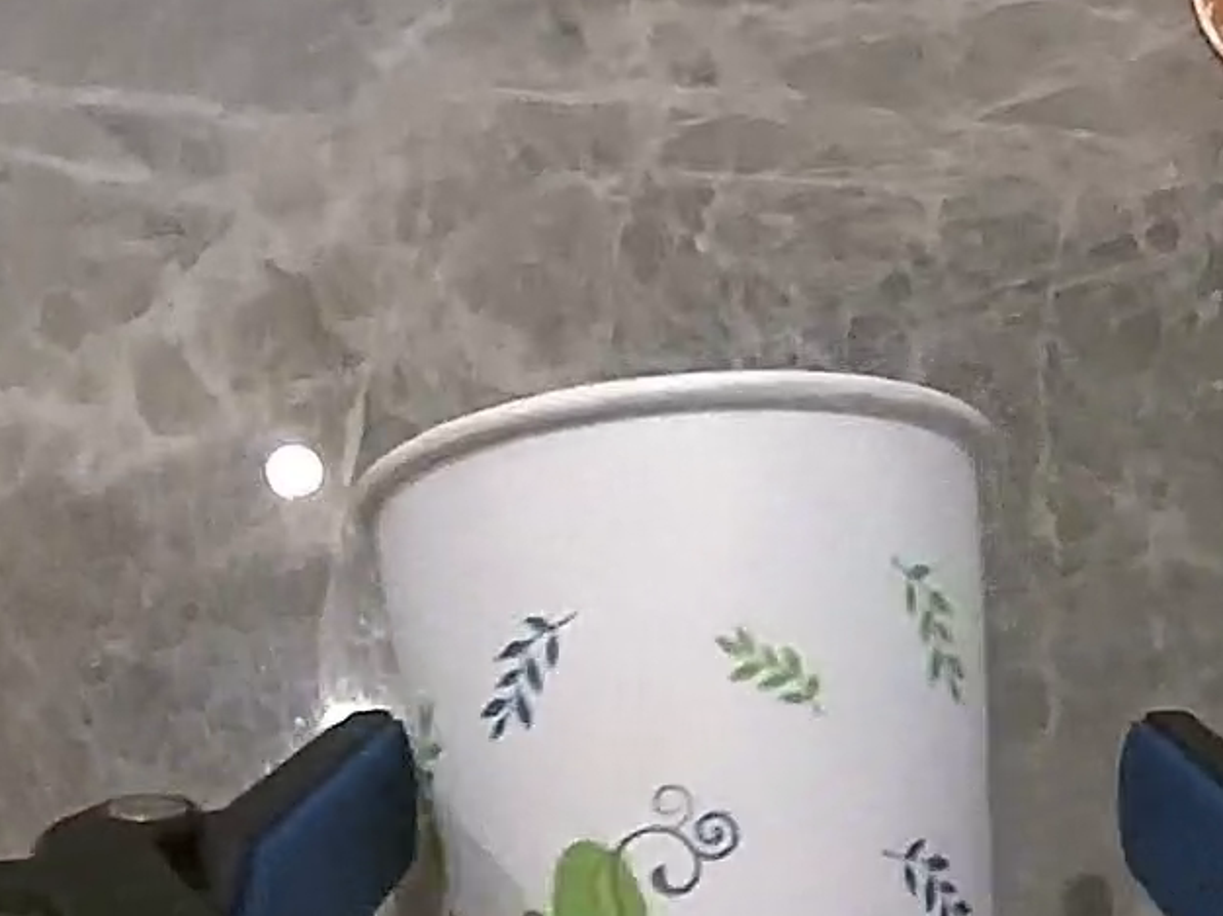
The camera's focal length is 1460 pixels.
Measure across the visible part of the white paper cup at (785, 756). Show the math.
Physical size ≈ 5.3 cm
Opposite edges: (426, 761), (986, 754)
Apparent size = √((986 - 426)² + (761 - 754)²) = 560 px
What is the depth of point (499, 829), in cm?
12.7
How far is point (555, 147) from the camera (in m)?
0.224
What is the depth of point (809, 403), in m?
0.126
